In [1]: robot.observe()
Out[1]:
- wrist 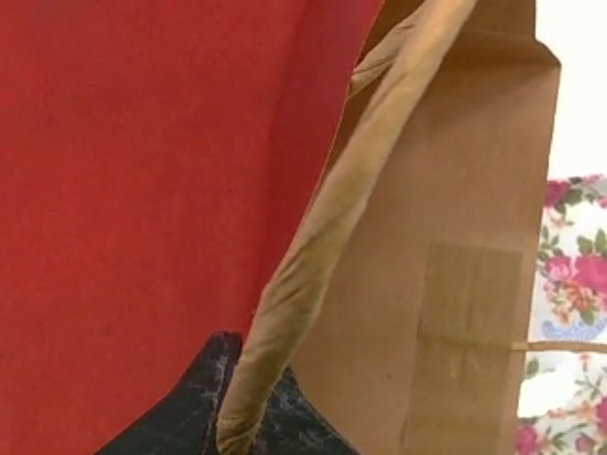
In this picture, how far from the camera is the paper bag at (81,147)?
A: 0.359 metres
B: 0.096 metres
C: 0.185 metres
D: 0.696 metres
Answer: C: 0.185 metres
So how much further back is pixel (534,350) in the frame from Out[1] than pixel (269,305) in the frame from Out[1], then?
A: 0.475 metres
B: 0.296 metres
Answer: B: 0.296 metres
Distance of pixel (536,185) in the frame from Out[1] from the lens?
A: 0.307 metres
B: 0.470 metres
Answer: A: 0.307 metres
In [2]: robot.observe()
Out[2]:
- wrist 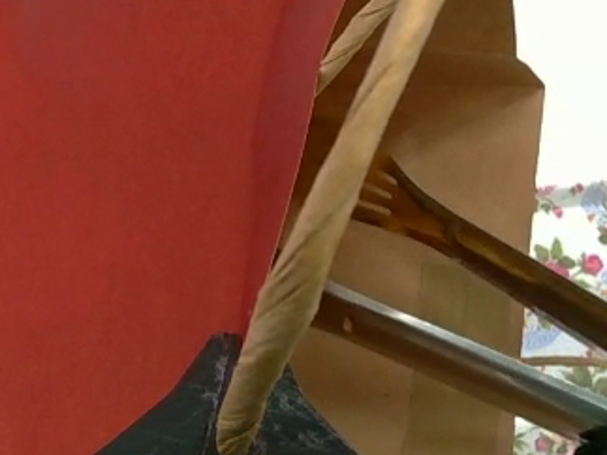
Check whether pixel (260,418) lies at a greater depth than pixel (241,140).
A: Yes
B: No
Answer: B: No
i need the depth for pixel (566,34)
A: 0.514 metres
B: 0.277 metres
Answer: A: 0.514 metres
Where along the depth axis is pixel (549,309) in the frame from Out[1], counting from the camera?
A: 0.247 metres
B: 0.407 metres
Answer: B: 0.407 metres
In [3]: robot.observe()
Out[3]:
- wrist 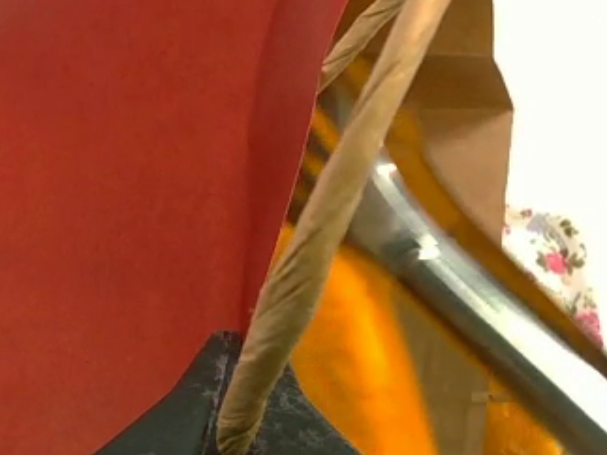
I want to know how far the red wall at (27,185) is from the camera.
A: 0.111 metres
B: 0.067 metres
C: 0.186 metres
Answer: C: 0.186 metres
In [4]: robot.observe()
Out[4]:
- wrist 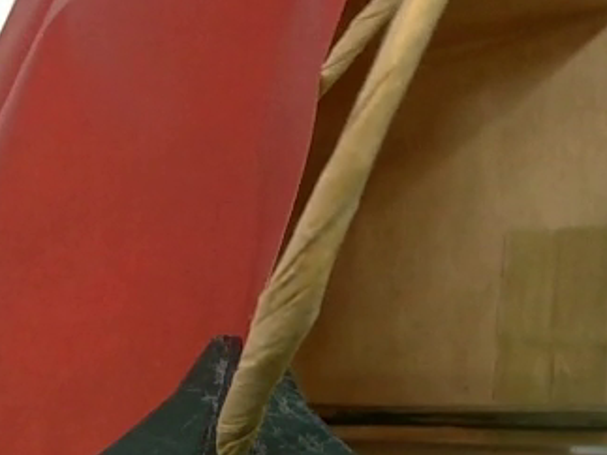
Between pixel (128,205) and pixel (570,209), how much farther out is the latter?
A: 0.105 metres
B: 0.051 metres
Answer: A: 0.105 metres
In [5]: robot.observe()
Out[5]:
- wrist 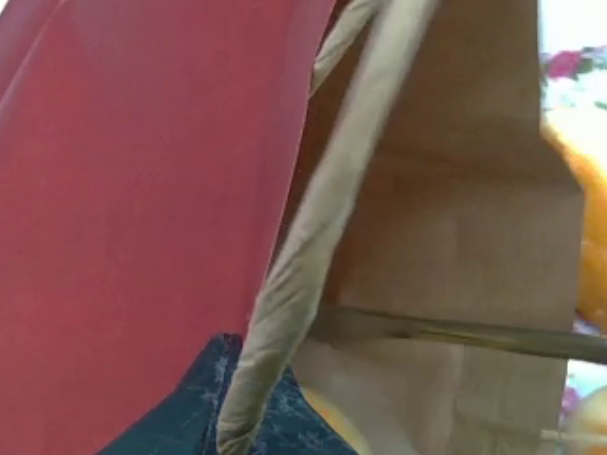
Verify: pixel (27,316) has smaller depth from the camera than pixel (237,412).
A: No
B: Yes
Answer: A: No
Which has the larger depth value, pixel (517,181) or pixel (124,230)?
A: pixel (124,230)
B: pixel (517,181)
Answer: B: pixel (517,181)
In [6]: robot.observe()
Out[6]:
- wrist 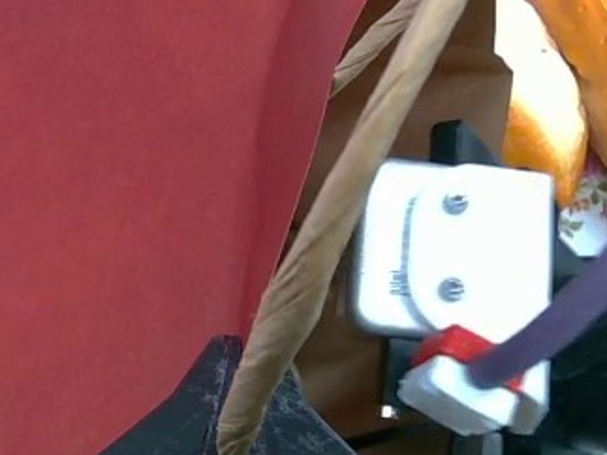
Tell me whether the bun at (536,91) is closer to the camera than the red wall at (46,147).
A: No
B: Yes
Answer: A: No
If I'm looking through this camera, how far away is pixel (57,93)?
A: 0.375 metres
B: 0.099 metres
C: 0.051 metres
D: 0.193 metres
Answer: D: 0.193 metres
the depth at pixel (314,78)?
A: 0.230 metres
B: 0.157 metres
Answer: B: 0.157 metres
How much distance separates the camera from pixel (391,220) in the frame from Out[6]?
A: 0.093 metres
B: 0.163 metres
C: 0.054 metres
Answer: B: 0.163 metres
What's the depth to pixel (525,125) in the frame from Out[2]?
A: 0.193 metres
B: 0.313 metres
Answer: B: 0.313 metres
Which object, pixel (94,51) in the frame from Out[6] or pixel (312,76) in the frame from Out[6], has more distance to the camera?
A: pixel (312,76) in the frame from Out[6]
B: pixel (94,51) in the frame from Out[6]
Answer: B: pixel (94,51) in the frame from Out[6]
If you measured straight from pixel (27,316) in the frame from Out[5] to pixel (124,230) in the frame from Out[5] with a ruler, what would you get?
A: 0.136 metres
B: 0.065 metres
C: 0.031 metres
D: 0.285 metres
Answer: C: 0.031 metres
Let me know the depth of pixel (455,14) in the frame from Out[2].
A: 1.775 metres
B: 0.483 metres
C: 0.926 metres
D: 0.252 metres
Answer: D: 0.252 metres
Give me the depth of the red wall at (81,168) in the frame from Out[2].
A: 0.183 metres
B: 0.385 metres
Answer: A: 0.183 metres
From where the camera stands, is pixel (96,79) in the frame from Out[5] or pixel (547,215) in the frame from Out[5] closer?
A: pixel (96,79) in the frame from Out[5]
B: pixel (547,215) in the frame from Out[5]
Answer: A: pixel (96,79) in the frame from Out[5]
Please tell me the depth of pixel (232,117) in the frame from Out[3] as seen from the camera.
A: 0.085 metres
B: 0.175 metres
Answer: B: 0.175 metres
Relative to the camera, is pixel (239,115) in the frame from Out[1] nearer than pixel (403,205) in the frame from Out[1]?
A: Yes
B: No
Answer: A: Yes
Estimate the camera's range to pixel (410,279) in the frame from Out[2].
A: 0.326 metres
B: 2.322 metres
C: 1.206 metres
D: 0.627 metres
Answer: A: 0.326 metres
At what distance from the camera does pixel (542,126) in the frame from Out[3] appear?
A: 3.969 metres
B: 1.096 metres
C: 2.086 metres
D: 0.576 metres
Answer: D: 0.576 metres
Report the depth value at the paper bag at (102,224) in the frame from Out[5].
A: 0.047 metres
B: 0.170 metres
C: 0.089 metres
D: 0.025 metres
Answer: B: 0.170 metres
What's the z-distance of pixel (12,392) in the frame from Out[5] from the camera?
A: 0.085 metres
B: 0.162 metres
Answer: B: 0.162 metres
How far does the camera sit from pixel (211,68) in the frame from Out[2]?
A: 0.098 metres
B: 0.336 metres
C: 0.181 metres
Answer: C: 0.181 metres
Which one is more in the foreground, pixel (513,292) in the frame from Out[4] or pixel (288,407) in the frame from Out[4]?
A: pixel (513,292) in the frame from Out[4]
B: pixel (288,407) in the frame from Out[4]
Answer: B: pixel (288,407) in the frame from Out[4]
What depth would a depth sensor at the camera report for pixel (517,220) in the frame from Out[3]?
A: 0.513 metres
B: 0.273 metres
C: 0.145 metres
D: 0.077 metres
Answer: A: 0.513 metres
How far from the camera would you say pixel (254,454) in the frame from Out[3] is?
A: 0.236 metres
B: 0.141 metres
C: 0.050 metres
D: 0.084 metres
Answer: D: 0.084 metres
